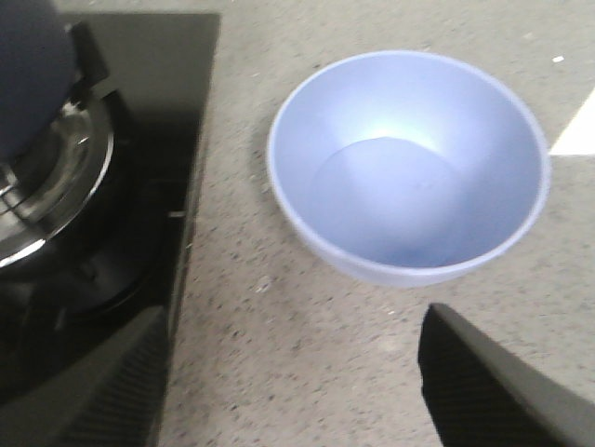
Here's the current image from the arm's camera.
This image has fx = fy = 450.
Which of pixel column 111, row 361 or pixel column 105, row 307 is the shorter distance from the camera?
Pixel column 111, row 361.

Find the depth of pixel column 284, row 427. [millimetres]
~246 millimeters.

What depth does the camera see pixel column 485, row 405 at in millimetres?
~83 millimeters.

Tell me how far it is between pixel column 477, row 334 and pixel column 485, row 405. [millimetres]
~16 millimeters.

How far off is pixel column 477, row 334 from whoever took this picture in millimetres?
~96 millimeters.

